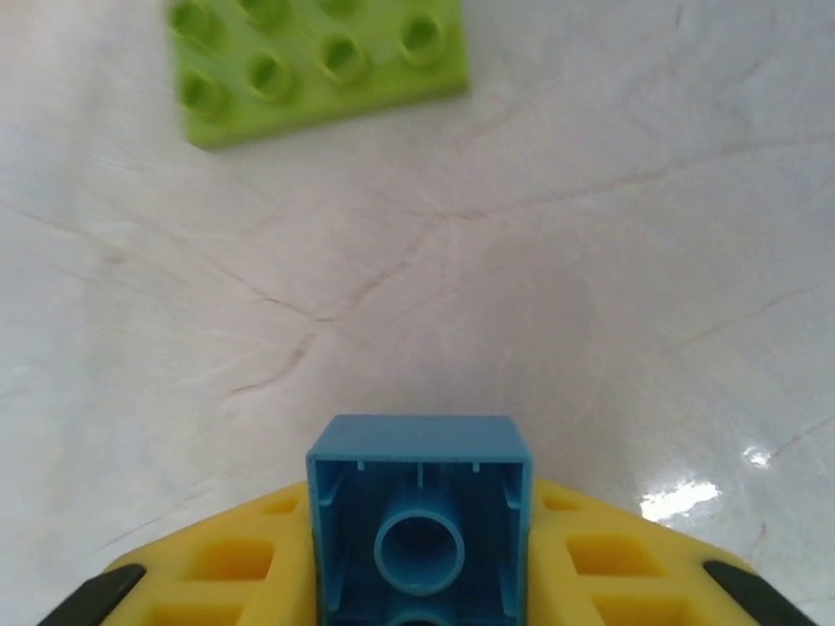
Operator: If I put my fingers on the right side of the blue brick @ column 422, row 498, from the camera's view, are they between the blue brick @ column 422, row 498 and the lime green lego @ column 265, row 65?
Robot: No
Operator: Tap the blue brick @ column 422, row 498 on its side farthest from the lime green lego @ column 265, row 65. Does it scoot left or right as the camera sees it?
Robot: Left
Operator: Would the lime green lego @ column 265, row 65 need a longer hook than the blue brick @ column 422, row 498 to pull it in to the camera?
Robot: Yes
